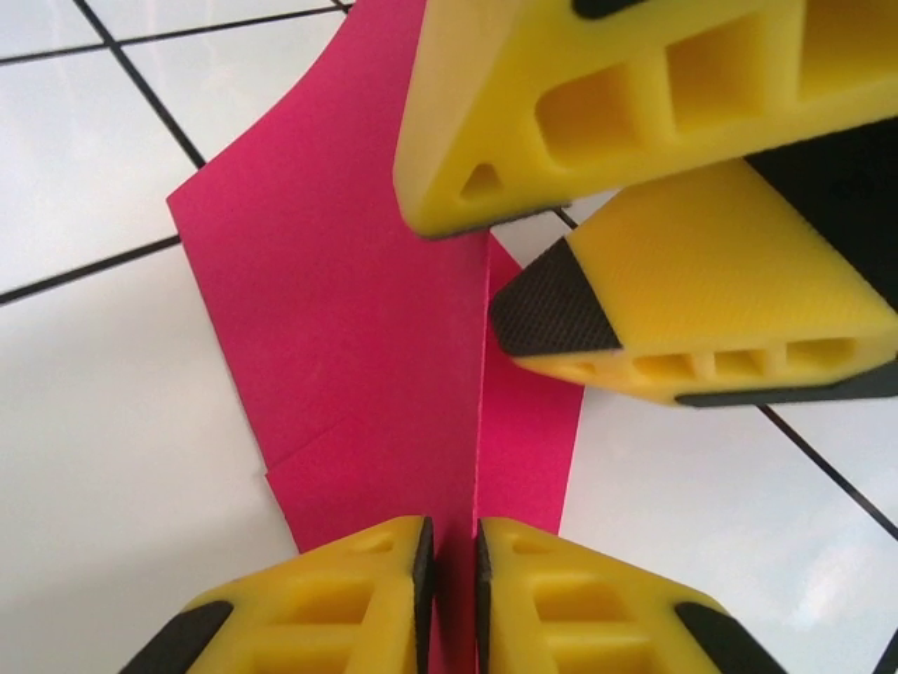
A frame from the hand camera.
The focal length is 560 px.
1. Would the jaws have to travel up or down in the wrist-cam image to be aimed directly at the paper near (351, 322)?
up
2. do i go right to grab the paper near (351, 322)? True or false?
false
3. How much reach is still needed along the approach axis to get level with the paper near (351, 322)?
4.4 centimetres
